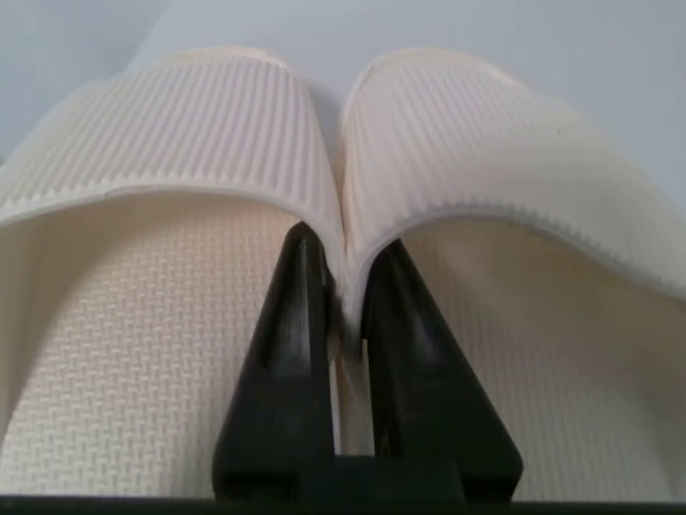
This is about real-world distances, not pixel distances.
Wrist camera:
The direct distance between the point at column 109, row 39 and the point at column 319, row 25 works out to 354 millimeters.
The direct distance between the point at column 97, row 49 and the point at column 33, row 39 works out to 84 millimeters.
The direct distance between the point at column 197, row 292 and the point at column 673, row 60 works out to 259 millimeters.
The camera sees the point at column 673, row 60 at a depth of 244 millimeters.
Of the pair the point at column 197, row 292 and the point at column 23, row 35, the one farther out is the point at column 23, row 35.
In this image, the depth of the point at column 33, row 39 is roughly 509 millimeters.
The point at column 319, row 25 is at a depth of 251 millimeters.
